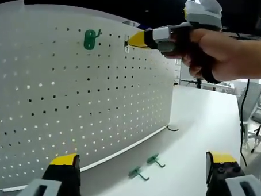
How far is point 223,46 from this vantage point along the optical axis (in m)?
0.122

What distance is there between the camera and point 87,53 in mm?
232

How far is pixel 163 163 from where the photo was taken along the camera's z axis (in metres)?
0.309

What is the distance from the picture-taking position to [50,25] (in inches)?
6.33

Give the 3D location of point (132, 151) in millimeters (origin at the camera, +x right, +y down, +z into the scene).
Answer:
(4, 173, 368)

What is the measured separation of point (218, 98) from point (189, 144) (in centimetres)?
105.1

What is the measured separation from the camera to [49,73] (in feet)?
0.613

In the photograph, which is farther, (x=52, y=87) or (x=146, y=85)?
(x=146, y=85)

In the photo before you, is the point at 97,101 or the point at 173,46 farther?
the point at 97,101

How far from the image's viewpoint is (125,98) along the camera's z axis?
331mm

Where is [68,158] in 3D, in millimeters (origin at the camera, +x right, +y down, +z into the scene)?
(-57, 53, 89)

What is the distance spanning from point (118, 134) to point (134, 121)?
0.067 m

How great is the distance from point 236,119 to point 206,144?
0.419 meters

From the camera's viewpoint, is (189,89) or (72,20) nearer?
(72,20)

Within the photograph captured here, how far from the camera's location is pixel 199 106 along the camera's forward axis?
0.844 m

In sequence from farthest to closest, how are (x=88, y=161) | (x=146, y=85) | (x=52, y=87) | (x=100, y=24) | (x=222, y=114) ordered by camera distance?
(x=222, y=114), (x=146, y=85), (x=88, y=161), (x=100, y=24), (x=52, y=87)

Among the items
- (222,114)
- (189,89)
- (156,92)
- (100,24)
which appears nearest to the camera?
(100,24)

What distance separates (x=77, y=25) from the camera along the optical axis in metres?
0.198

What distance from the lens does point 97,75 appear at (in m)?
0.260

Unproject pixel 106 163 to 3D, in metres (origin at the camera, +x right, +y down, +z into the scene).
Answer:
(-0.072, 0.186, 0.311)

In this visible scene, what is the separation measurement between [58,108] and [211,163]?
0.827 ft

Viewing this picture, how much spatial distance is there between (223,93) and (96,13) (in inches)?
127.75

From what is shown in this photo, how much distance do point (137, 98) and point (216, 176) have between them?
0.320 metres
